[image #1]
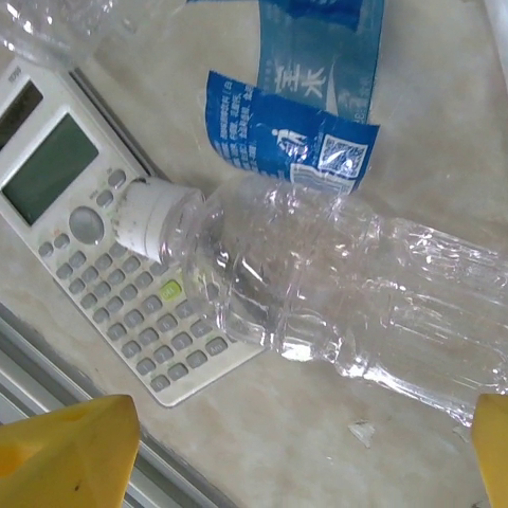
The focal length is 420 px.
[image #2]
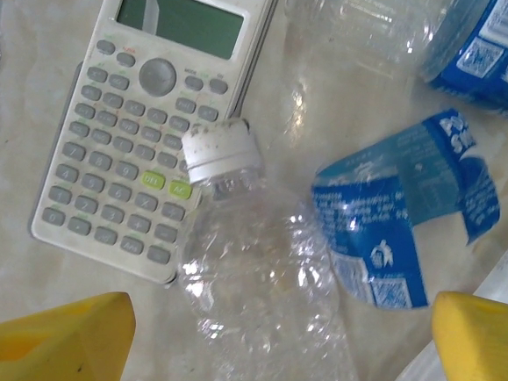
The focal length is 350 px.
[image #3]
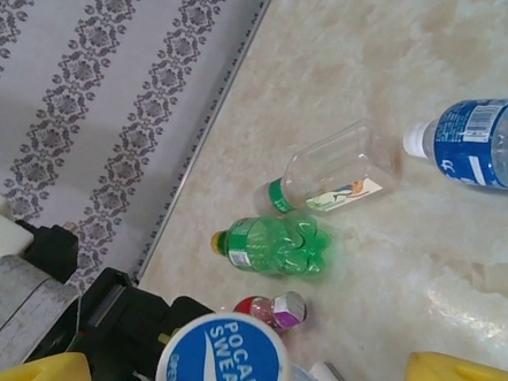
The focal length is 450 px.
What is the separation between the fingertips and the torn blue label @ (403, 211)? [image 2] roughly 1.9 inches
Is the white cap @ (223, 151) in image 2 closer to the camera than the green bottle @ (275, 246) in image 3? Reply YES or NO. YES
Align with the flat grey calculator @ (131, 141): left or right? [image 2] left
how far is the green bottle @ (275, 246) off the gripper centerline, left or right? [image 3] 1.2 inches right
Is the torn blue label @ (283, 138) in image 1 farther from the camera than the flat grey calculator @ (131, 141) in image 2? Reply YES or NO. NO
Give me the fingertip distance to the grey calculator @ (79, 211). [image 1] roughly 6.1 inches
